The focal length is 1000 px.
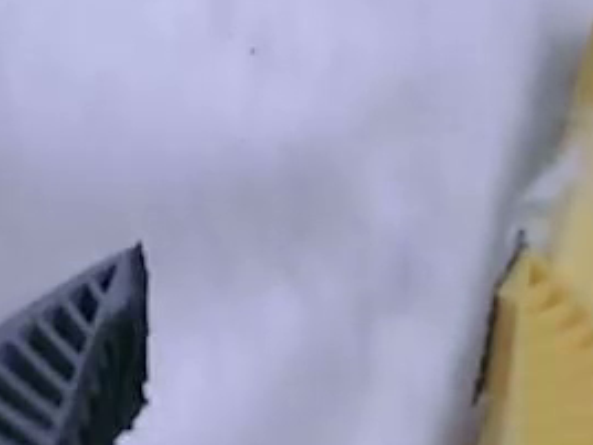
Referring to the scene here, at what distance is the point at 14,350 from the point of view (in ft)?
0.344

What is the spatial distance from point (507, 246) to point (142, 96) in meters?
0.056

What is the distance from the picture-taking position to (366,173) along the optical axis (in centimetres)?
14.5

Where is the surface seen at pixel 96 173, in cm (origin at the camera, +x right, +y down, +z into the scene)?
(-2.9, -0.7, 14.2)

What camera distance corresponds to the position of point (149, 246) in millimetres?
143

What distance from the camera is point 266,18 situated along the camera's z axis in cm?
14.2

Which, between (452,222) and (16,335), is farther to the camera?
(452,222)

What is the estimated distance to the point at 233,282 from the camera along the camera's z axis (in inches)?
5.69

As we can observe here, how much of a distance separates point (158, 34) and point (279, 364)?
0.165 ft

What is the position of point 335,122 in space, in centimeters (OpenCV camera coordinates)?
(0.6, -1.4, 14.4)

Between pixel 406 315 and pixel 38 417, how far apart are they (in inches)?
2.50

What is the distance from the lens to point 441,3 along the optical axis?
144 millimetres

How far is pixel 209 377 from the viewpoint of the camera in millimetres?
145

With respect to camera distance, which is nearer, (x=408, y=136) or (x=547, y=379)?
(x=547, y=379)

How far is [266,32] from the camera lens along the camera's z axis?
142 millimetres

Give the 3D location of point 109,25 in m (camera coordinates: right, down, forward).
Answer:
(-0.027, -0.028, 0.140)

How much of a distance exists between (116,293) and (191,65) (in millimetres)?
40

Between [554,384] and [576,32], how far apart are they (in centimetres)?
5.8

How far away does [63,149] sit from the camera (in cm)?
14.1

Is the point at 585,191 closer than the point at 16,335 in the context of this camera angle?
No
